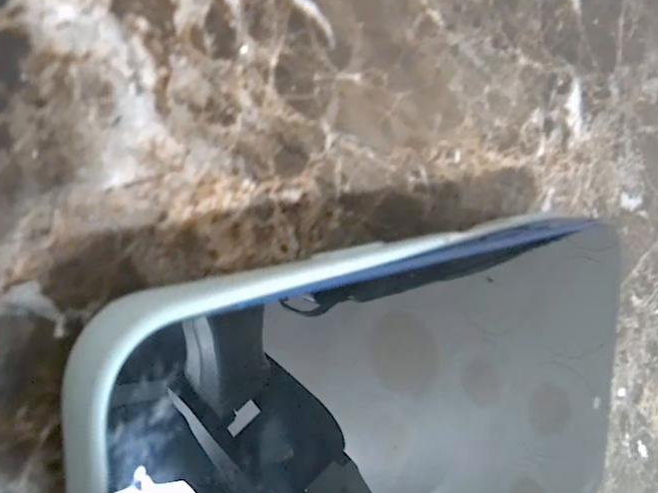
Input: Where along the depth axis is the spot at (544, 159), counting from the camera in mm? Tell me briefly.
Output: It's roughly 200 mm from the lens.
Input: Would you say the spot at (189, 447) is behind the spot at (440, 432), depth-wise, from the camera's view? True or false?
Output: False.
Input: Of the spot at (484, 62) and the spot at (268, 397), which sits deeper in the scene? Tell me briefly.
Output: My answer is the spot at (484, 62).
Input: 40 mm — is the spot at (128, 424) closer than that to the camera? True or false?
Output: False.
